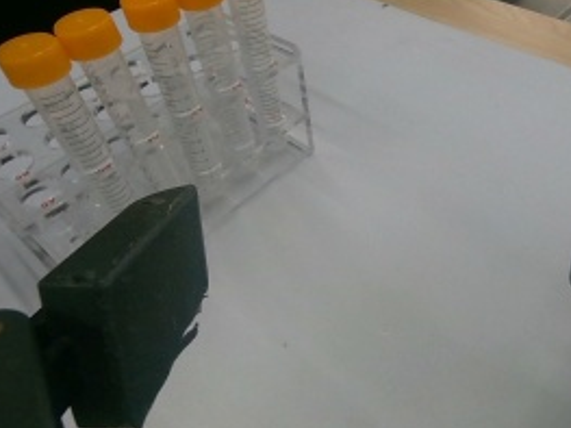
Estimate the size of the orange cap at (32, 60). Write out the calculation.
True size ≈ 2.0 cm
Opposite edges: (5, 74), (61, 46)
Size in pixels = sqrt((61 - 5)^2 + (74 - 46)^2) = 63 px
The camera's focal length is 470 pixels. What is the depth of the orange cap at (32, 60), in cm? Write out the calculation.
Distance from the camera = focal length * true size / size in pixels = 470 * 2.0 / 63 = 14.9 cm
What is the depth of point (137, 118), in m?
0.202
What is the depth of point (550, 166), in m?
0.281
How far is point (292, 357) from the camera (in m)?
0.212
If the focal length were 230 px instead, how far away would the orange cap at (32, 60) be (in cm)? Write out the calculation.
Distance from the camera = focal length * true size / size in pixels = 230 * 2.0 / 63 = 7.3 cm
